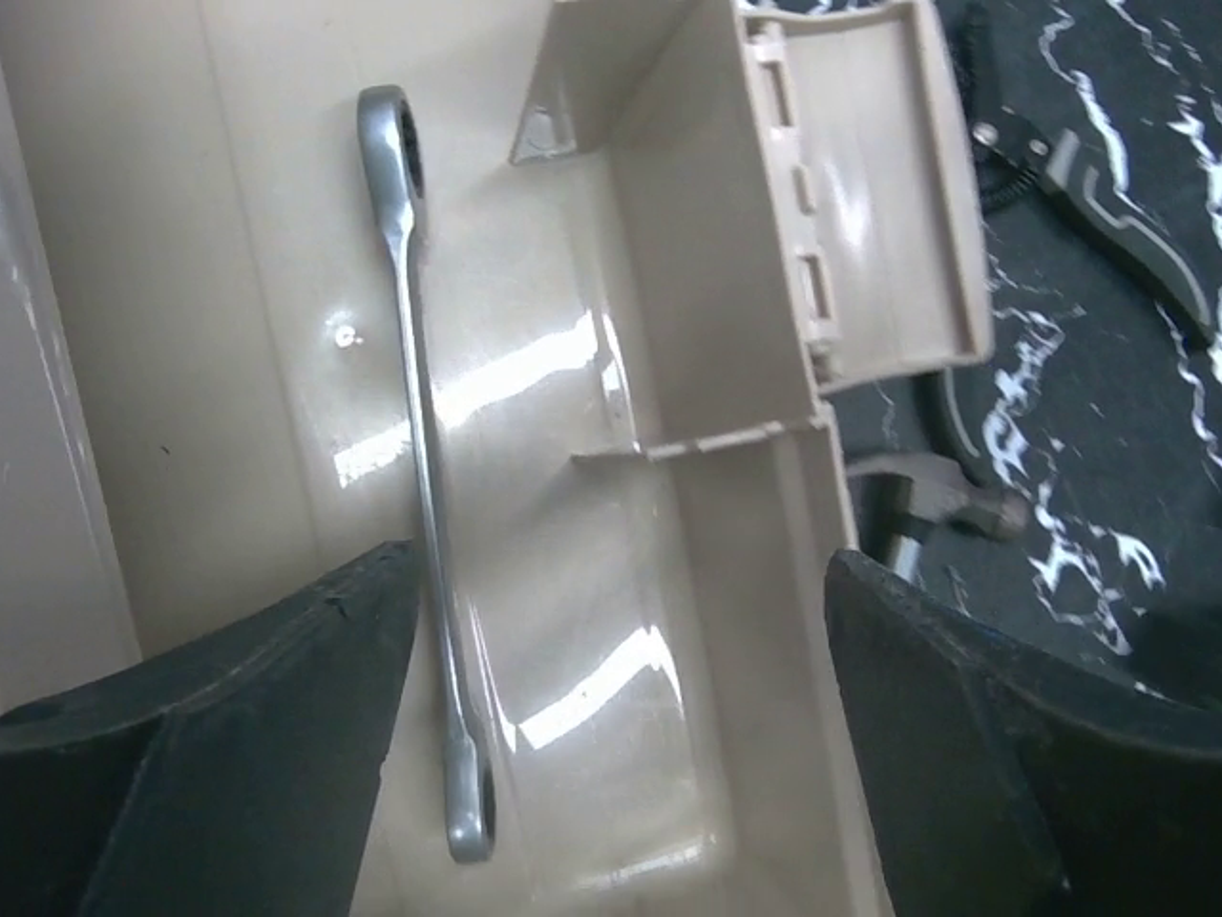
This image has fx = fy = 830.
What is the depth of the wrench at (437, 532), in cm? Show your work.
Real span ≈ 23.7 cm
Opposite edges: (381, 86), (479, 861)
Span in pixels = sqrt((479 - 381)^2 + (861 - 86)^2) = 781 px
Depth = focal length * real span / span in pixels = 830 * 23.7 / 781 = 25.2 cm
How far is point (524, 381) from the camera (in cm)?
27.5
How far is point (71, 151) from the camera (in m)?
0.244
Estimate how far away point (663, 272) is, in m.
0.252
